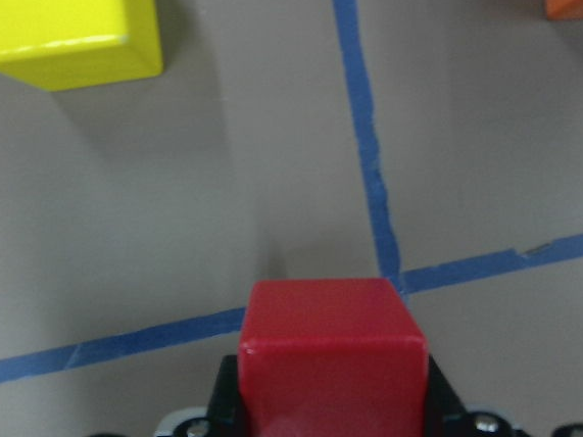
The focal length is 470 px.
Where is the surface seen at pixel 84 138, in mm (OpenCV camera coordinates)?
(-86, -33, 195)

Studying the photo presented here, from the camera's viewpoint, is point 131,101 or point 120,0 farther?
point 131,101

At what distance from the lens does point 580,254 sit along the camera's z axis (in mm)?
205

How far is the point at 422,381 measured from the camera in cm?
13.1

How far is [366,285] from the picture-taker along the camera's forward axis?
0.167m

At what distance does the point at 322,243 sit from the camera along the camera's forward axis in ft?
0.662

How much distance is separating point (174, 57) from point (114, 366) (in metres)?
0.133

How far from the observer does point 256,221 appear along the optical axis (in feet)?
0.657

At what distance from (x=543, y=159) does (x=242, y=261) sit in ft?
0.444

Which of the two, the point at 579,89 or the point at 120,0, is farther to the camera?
the point at 579,89

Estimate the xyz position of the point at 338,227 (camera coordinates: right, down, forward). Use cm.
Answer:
(2.0, 0.4, 20.1)

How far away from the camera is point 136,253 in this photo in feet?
0.656

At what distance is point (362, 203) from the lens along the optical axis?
201mm

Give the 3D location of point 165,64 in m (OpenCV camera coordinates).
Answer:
(-0.052, -0.063, 0.194)

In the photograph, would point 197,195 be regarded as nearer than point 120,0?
No

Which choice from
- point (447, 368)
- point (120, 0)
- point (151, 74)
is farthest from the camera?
point (447, 368)

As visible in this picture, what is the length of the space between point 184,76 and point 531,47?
145 mm

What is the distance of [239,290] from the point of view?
20.2 centimetres

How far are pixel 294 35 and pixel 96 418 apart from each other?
0.183 metres

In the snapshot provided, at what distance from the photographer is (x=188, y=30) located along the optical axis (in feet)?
0.632

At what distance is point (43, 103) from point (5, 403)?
0.424 ft

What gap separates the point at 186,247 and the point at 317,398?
94 mm

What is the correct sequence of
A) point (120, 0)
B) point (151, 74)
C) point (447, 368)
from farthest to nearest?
point (447, 368), point (151, 74), point (120, 0)
